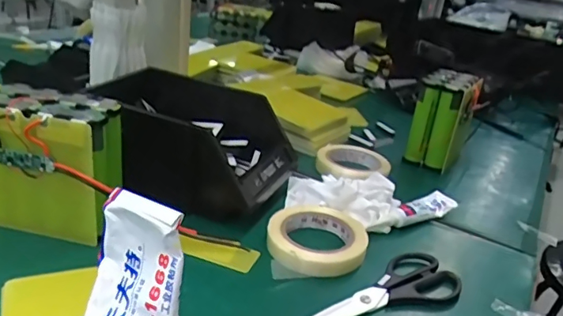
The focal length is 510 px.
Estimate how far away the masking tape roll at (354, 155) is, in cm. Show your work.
Edge pixels: (315, 158), (390, 165)
Actual size ≈ 11.8 cm
Size in pixels = √((390 − 315)² + (165 − 158)²) = 75 px
Depth = focal length × actual size / size in pixels = 510 × 11.8 / 75 = 80.2 cm
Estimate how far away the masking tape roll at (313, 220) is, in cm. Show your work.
Edge pixels: (266, 240), (368, 240)
Actual size ≈ 11.7 cm
Size in pixels = 368 − 266 = 102 px
Depth = focal length × actual size / size in pixels = 510 × 11.7 / 102 = 58.5 cm
